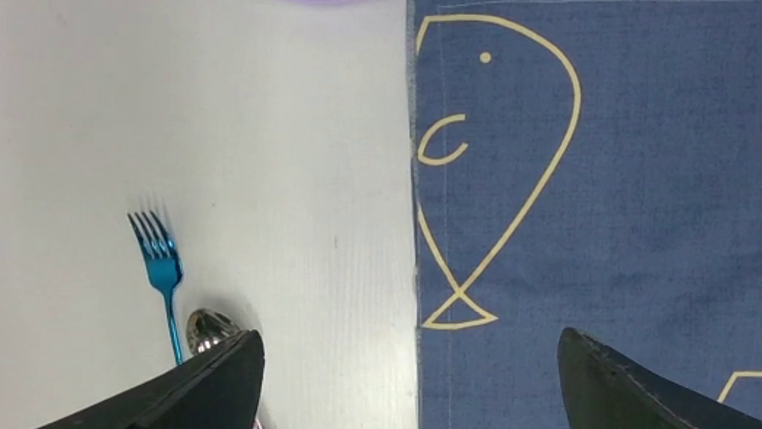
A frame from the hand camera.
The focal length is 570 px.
**Question:** If the photo is revealed on screen with a downward wipe, which of the spoon at (208, 325) or the blue fork at (158, 249) shows up first?
**Answer:** The blue fork

**Question:** To keep a napkin apart from the blue fork at (158, 249), which side of the photo, right or left, should it be placed on?
**Answer:** Right

**Question:** Suppose the spoon at (208, 325) was the goal and the gripper had been traveling to the left as the camera sees it. Has it overshot or stopped short?
**Answer:** Stopped short

**Question:** Viewed upside down, would the blue fork at (158, 249) look lower in the photo than the spoon at (208, 325)?
**Answer:** Yes

